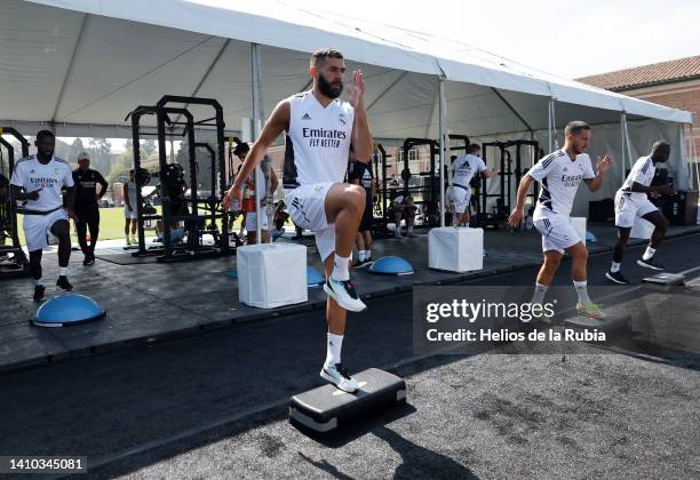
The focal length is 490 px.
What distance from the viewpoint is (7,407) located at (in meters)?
3.11

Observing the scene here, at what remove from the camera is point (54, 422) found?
288 cm

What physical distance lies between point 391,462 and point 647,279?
538 cm

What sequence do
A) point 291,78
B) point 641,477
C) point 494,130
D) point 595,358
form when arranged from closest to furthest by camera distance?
1. point 641,477
2. point 595,358
3. point 291,78
4. point 494,130

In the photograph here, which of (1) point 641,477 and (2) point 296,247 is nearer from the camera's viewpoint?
(1) point 641,477

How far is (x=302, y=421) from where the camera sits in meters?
2.68

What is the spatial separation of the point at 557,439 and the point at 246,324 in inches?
130

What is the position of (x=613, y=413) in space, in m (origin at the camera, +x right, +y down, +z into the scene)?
(1.50, 0.98, 2.80)

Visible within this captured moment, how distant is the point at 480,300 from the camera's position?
5895mm

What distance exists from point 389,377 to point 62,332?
3310mm

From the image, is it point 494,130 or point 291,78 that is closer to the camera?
point 291,78

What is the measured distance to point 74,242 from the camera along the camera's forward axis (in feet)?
42.8

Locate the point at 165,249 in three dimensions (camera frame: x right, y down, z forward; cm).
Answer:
(-338, 18, 903)

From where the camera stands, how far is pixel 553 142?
9.39 m

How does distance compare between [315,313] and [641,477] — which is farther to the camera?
[315,313]

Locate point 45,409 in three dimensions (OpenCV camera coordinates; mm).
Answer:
(-1890, 1053, 3061)

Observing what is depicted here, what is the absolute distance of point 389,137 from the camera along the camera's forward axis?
17609mm

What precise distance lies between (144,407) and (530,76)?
8.94 meters

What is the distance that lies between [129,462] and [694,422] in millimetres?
2948

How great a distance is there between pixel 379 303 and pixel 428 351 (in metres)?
1.79

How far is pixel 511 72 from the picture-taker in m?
8.62

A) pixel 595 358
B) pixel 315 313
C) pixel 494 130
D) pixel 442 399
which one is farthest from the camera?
pixel 494 130

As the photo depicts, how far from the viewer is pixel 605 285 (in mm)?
6520
